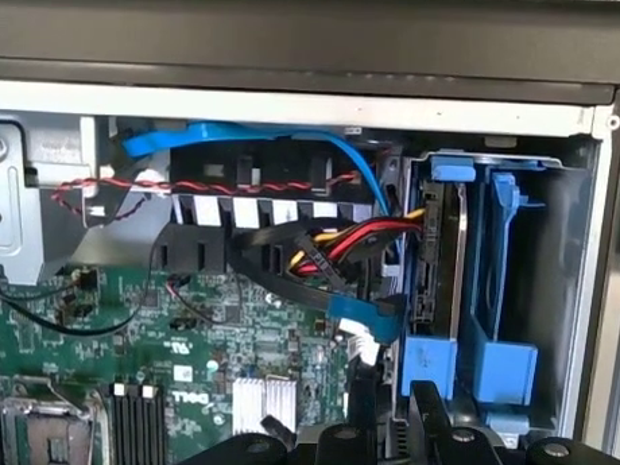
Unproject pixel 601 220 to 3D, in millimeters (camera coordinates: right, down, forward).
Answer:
(108, -5, 188)

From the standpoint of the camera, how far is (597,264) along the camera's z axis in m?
0.191

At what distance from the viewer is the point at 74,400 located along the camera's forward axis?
0.389 m

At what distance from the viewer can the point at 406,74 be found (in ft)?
0.616

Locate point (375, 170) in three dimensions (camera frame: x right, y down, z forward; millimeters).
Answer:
(32, -30, 258)

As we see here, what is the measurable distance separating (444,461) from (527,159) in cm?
14.7

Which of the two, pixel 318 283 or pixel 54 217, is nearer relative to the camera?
pixel 318 283

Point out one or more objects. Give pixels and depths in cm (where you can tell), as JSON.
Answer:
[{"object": "disk", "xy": [438, 258], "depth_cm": 21.4}, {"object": "empty blue carrier", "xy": [504, 274]}]

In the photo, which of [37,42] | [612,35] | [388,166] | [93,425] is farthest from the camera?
[93,425]

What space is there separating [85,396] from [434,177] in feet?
1.064

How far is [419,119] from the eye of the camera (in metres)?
0.189

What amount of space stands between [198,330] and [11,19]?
23.2cm

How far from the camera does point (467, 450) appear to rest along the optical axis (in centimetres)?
9.7

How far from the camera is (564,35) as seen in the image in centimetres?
17.9

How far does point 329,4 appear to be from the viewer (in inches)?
7.46

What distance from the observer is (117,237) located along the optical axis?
15.34 inches

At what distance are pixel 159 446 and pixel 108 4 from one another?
0.314 meters

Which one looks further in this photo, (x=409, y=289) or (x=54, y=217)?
(x=54, y=217)
